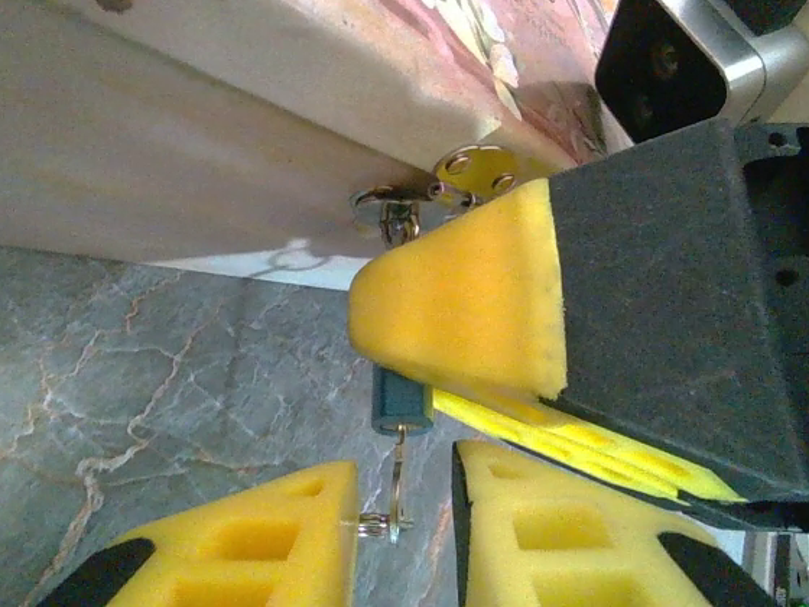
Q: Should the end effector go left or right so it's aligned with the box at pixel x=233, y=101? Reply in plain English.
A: Relative to the end effector, the box at pixel x=233, y=101 falls on the left.
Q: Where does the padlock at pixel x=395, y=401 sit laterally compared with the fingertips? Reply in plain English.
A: Centering the tool tip on the padlock at pixel x=395, y=401 calls for a sideways translation of 2 millimeters left.
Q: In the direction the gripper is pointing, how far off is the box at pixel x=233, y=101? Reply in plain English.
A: The approach-axis offset between the TCP and the box at pixel x=233, y=101 is 15 millimeters.
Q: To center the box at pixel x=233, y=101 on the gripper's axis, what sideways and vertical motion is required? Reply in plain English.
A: The in-plane displacement from the gripper axis to the box at pixel x=233, y=101 amounts to 25 millimeters left and 57 millimeters up.
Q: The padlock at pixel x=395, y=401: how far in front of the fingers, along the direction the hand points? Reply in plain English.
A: The padlock at pixel x=395, y=401 lies ahead of the gripper tips, along the gripper axis, by 9 millimeters.
